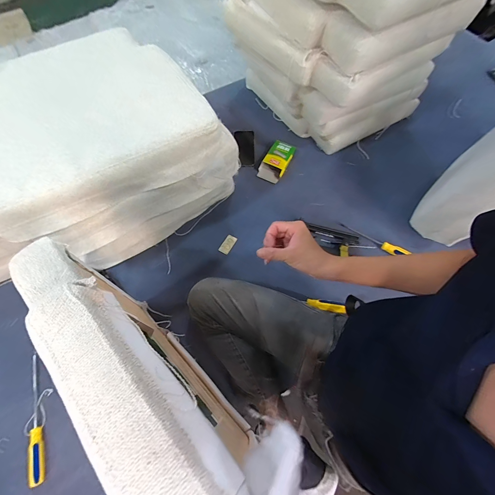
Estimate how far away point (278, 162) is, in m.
0.89
